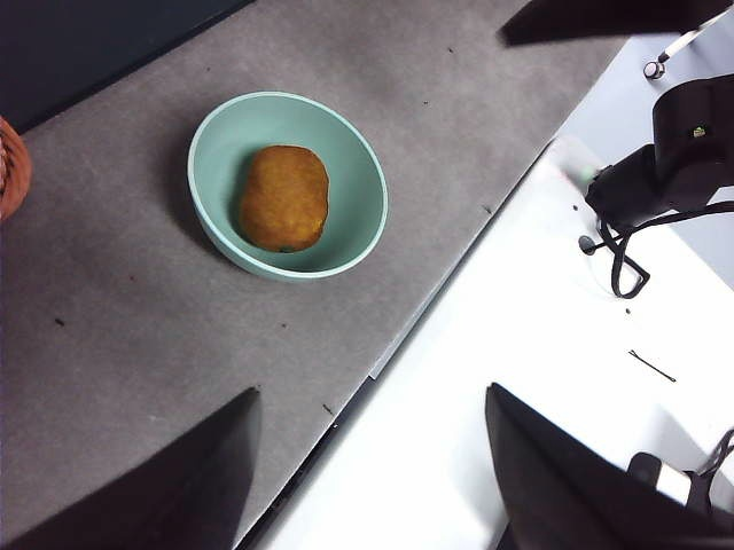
The brown wicker basket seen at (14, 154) on the left side of the tool?
Answer:
Yes
The brown wicker basket - up or down from the gripper axis in the wrist image?
Answer:
Up
How far in the gripper's pointing direction does the brown wicker basket lie beyond the fingertips? (Unit: cm)
Answer:
~13.7 centimeters
